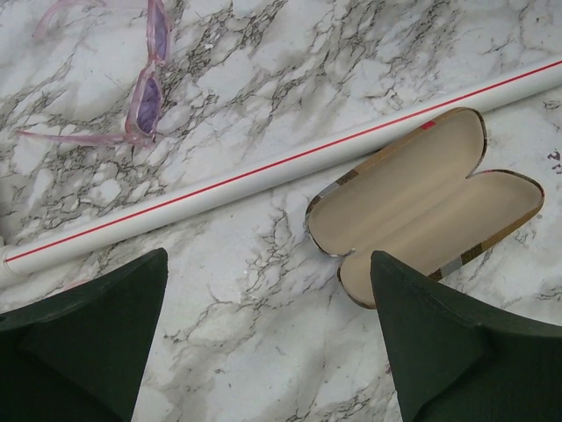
(1) Report the distance the white pipe at (528,81) lies ahead of the fingertips along the gripper's heading.
Solution: 177 millimeters
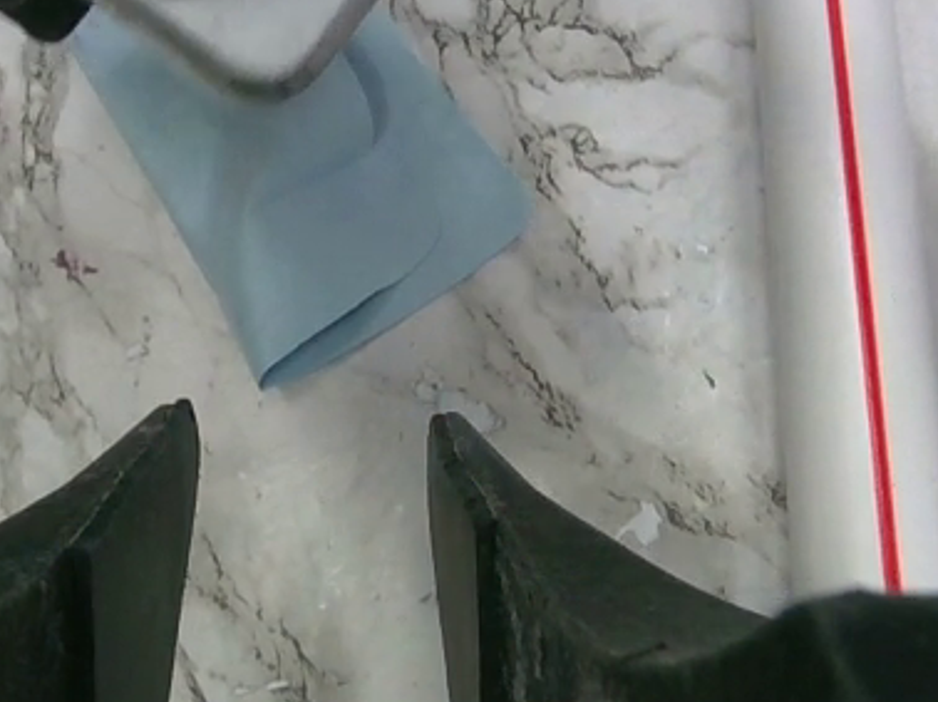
(2) Report the distance the light blue cloth at (341,204) lies ahead of the fingertips along the gripper's heading.
Solution: 88 millimeters
